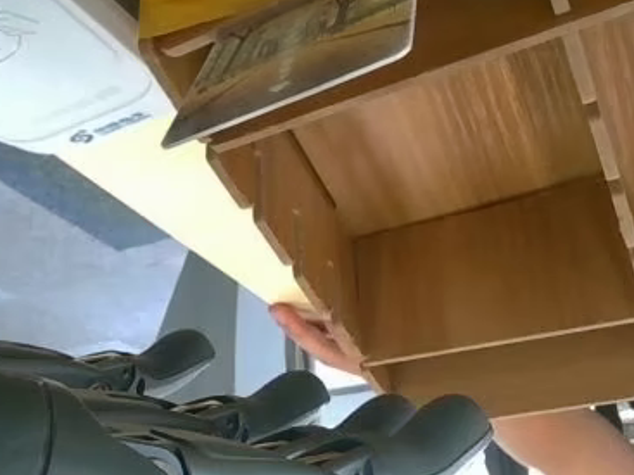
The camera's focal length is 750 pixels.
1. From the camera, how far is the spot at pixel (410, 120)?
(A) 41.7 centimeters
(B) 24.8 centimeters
B
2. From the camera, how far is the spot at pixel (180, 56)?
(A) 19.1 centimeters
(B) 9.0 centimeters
A
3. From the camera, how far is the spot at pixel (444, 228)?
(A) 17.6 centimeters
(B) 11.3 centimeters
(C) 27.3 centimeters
C
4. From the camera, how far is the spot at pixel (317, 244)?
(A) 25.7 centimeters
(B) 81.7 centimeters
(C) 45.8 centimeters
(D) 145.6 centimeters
A
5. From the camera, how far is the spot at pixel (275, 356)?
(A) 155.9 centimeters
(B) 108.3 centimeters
A
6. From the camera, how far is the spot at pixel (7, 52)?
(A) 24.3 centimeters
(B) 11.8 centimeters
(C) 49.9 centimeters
A
